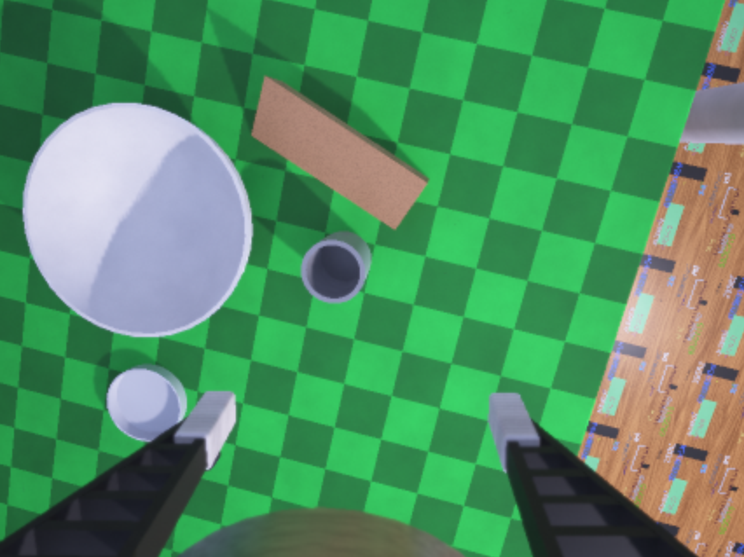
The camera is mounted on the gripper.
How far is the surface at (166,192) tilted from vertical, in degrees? 90
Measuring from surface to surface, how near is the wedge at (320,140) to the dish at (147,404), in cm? 21.3
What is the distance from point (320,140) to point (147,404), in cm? 28.3
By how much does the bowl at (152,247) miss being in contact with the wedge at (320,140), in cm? 3.3
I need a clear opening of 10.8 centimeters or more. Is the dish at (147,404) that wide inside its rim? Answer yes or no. no
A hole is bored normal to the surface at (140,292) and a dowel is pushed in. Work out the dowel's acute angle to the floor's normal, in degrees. 52
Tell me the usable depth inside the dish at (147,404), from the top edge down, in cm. 1.0
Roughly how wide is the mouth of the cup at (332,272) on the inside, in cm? 4.0
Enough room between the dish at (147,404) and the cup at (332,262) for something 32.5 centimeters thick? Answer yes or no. no
